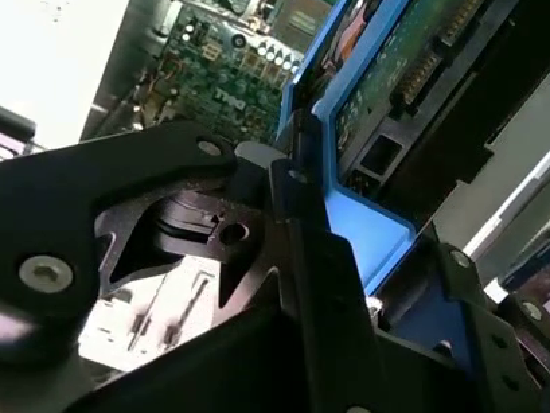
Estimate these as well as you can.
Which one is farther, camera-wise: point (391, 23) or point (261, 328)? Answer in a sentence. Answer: I think point (391, 23).
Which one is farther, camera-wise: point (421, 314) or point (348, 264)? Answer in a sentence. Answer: I think point (421, 314).
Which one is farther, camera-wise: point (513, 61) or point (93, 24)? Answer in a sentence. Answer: I think point (93, 24).
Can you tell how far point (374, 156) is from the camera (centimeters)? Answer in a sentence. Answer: That's 12.9cm.
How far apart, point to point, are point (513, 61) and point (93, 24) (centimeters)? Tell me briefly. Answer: Around 22.5cm, point to point.
